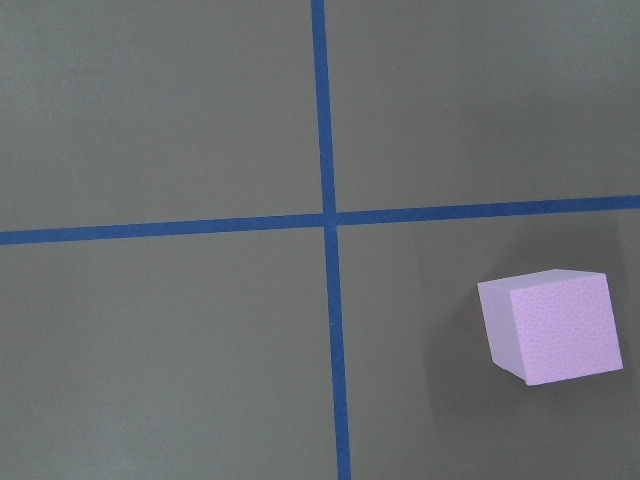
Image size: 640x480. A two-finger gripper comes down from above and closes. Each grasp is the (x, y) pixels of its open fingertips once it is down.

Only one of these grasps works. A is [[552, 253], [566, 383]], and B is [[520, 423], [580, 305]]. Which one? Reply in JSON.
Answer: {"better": "A", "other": "finger_hits_object"}

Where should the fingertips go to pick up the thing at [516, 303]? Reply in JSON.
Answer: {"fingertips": [[538, 258], [547, 383]]}

